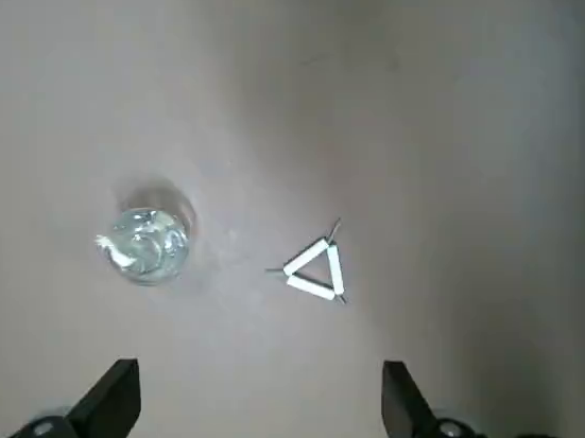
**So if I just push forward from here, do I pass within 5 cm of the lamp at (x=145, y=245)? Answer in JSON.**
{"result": false}

